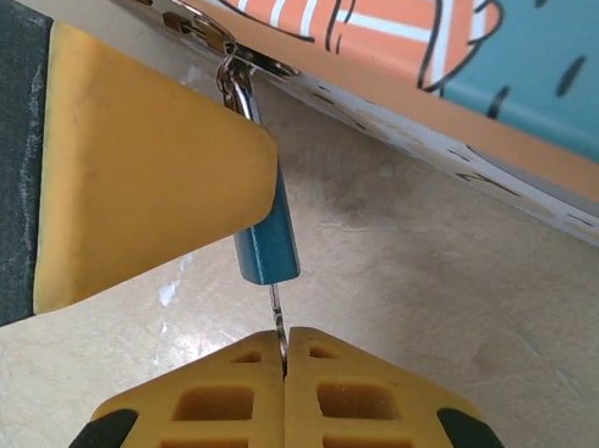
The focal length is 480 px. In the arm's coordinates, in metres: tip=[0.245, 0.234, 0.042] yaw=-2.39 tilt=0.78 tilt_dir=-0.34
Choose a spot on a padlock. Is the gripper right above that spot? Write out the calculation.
Padlock: at (267, 241)
Where the gripper would land: (339, 337)
Gap right in the image ≈ 0.004 m
Gap up in the image ≈ 0.020 m
Image right, in the arm's axes = (cos(yaw), sin(yaw)) = (cos(-2.39), sin(-2.39)) = (-0.731, -0.683)
Image up, in the arm's axes = (-sin(yaw), cos(yaw)) = (0.683, -0.731)
Move = gap right · image right + gap up · image up = 0.004 · (-0.731, -0.683) + 0.020 · (0.683, -0.731) = (0.011, -0.017) m
Target = tip + move = (0.245, 0.234) + (0.011, -0.017) = (0.256, 0.217) m
Distance to move = √(0.011² + (-0.017)²) = 0.02025 m
Lined up (within 0.02 m)? 0.02025 ≥ 0.02, so no
